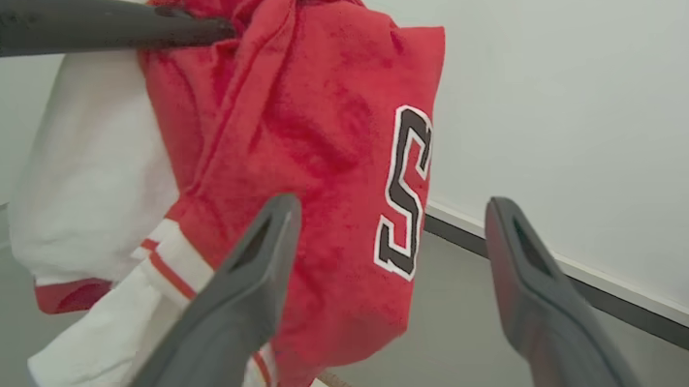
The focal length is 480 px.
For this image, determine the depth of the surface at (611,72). approximately 0.550 metres
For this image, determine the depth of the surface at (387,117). approximately 0.179 metres
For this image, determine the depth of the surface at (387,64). approximately 0.184 metres
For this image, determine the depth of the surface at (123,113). approximately 0.192 metres
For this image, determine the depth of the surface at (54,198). approximately 0.194 metres
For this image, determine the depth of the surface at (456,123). approximately 0.728 metres
